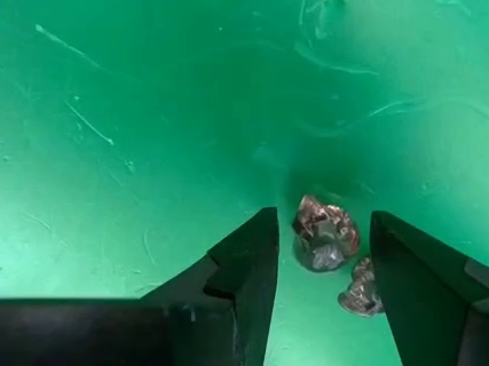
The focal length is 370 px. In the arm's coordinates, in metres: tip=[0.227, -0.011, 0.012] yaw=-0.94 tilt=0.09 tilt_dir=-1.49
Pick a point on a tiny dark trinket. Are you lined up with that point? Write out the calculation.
Tiny dark trinket: pixel (324, 232)
Going straight down, the gripper lands at: (326, 225)
Error right in the image ≈ -0.002 m
Error up in the image ≈ 0.000 m
Image right, in the arm's axes = (cos(yaw), sin(yaw)) = (cos(-0.94), sin(-0.94)) = (0.590, -0.808)
Image up, in the arm's axes = (-sin(yaw), cos(yaw)) = (0.808, 0.590)
Move = error right × image right + error up × image up = -0.002 × (0.590, -0.808) + 0.000 × (0.808, 0.590) = (-0.001, 0.002) m
Target = tip + move = (0.227, -0.011) + (-0.001, 0.002) = (0.226, -0.009) m
Length of the move = √((-0.001)² + 0.002²) = 0.002 m
Lined up (within 0.02 m)? 0.002 < 0.02, so yes
